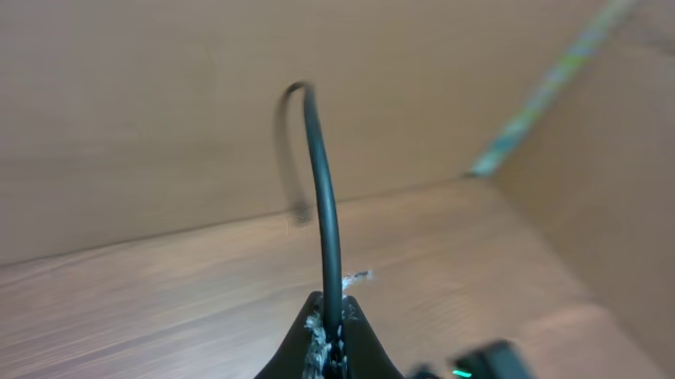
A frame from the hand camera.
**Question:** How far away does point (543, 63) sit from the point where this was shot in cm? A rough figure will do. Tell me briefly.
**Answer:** Point (543, 63) sits about 69cm away.

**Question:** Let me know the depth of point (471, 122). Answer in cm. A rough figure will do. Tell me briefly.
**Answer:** Depth: 74cm.

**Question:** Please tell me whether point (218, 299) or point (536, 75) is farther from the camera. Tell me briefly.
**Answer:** Point (536, 75) is more distant.

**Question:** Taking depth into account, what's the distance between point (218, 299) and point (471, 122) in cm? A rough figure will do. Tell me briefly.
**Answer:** ~61cm

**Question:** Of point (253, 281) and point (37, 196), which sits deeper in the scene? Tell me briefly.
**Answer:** The farther one is point (253, 281).

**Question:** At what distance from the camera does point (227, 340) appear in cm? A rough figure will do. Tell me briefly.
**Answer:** Roughly 50cm from the viewpoint.

